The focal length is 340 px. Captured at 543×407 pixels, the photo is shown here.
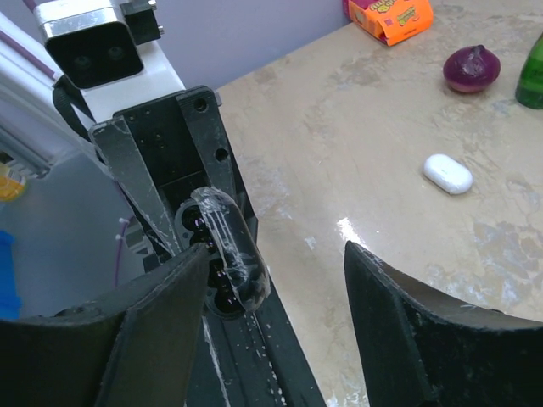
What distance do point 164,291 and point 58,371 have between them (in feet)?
0.124

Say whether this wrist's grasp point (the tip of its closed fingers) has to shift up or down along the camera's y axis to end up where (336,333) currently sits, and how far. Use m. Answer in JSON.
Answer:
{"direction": "down", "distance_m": 0.130}

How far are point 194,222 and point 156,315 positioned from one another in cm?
10.0

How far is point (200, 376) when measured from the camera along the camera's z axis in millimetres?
399

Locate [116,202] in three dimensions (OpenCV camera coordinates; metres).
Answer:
(-0.281, -0.011, 0.577)

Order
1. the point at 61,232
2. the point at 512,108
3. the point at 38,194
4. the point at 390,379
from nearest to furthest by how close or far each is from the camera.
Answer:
the point at 390,379, the point at 512,108, the point at 61,232, the point at 38,194

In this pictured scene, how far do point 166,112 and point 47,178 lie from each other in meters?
0.597

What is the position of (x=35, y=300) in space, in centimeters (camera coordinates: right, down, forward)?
(-37.9, 14.3, 51.4)

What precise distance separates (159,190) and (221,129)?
0.052m

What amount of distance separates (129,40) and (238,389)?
36.5cm

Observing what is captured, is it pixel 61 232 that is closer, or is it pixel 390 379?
pixel 390 379

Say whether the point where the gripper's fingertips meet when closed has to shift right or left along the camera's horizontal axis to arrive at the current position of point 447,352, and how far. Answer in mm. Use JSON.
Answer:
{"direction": "right", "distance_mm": 30}

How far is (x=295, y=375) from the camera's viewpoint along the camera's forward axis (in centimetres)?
38.2

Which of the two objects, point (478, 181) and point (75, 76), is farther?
point (478, 181)

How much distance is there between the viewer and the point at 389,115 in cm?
53.7

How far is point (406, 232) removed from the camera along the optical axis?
17.06 inches

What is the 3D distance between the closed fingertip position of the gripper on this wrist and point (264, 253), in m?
0.324

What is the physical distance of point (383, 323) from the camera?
0.091m

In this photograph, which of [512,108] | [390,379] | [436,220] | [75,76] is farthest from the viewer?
[512,108]

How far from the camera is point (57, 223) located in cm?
58.7

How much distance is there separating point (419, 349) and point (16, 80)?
39.2 cm

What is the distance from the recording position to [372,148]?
51.2 centimetres

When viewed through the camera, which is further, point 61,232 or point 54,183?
point 54,183

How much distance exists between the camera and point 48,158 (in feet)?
2.193

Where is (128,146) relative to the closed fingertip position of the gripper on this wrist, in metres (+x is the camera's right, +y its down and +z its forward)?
(-0.084, -0.053, 0.040)

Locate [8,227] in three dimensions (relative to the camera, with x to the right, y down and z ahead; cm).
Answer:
(-50.1, 3.5, 61.1)

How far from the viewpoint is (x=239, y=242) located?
0.159 metres
